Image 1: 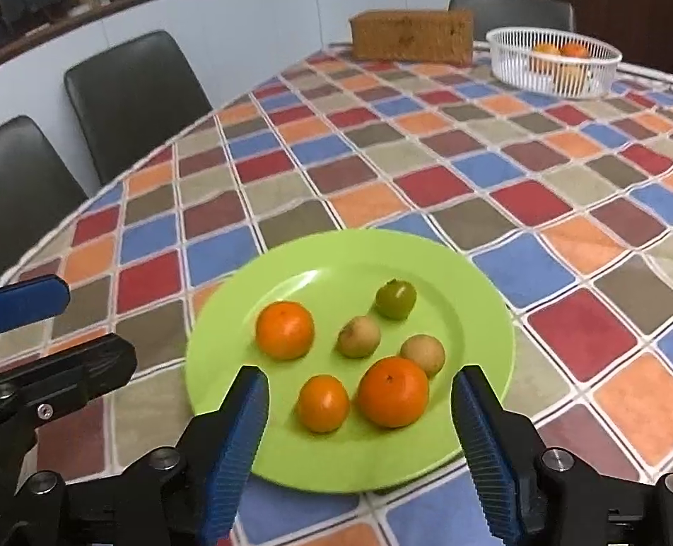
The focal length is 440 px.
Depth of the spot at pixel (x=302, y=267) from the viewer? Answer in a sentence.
The spot at pixel (x=302, y=267) sits 0.348 metres from the camera.

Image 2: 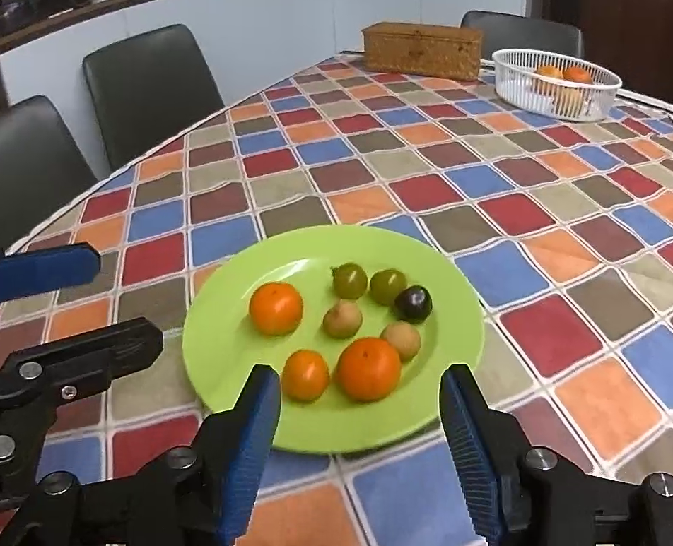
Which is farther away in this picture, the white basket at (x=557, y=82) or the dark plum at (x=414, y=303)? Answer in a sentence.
Of the white basket at (x=557, y=82) and the dark plum at (x=414, y=303), the one farther from the camera is the white basket.

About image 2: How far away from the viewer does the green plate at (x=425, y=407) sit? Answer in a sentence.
The z-distance from the camera to the green plate at (x=425, y=407) is 0.252 metres.

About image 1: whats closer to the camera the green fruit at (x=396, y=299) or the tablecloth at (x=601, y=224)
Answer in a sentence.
Checking the green fruit at (x=396, y=299) against the tablecloth at (x=601, y=224), the one with less depth is the green fruit.

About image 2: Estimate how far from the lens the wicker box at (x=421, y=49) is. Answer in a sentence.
Looking through the camera, the wicker box at (x=421, y=49) is about 0.819 metres away.

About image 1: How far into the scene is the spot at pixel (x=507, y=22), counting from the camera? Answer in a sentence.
Measured from the camera, the spot at pixel (x=507, y=22) is 0.965 metres away.

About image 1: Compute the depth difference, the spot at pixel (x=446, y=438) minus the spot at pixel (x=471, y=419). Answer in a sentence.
Relative to the camera, the spot at pixel (x=446, y=438) is deeper than the spot at pixel (x=471, y=419) by 0.119 metres.

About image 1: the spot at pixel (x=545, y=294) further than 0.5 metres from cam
no

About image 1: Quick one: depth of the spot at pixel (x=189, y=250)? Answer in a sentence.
From where the picture was taken, the spot at pixel (x=189, y=250) is about 0.413 metres away.

